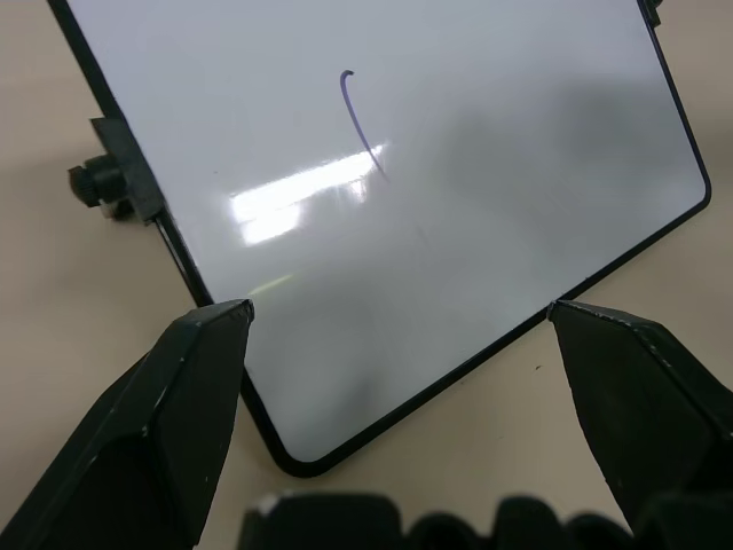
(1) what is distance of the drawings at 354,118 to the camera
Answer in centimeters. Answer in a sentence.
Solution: In this image, the depth of the drawings at 354,118 is roughly 16.9 cm.
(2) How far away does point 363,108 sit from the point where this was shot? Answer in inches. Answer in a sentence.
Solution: The camera is separated from point 363,108 by 6.7 in.
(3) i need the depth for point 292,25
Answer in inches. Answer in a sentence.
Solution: The distance between the lens and point 292,25 is 6.4 in.
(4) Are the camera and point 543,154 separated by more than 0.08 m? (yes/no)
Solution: yes
